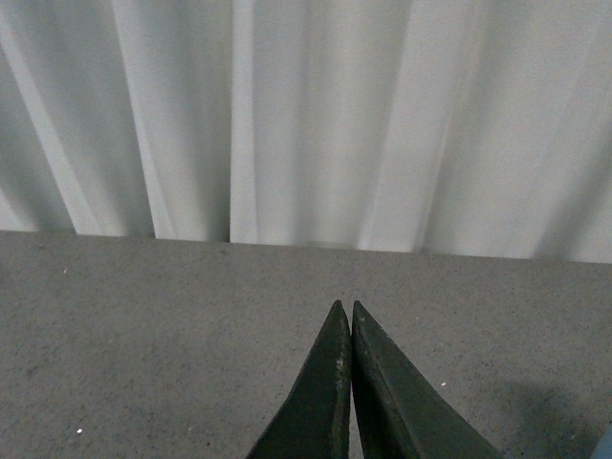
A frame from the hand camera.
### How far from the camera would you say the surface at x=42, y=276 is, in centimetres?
53 cm.

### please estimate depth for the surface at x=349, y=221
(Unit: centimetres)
58 cm.

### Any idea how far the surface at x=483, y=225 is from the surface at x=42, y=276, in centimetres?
63 cm.

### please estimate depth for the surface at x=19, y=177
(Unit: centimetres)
57 cm.

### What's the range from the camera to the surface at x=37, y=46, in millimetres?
435 mm.

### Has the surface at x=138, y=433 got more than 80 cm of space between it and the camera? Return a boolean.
False

